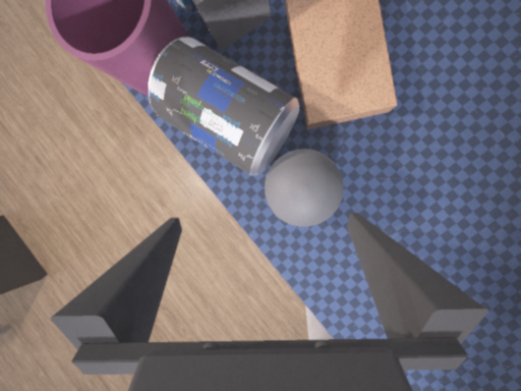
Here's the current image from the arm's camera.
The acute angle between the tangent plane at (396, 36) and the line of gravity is 90°.
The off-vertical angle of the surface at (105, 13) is 2°.
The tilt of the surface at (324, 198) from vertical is 60°.
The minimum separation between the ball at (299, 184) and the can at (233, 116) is 0.6 cm.
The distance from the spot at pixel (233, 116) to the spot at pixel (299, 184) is 6.9 cm.
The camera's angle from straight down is 8°.
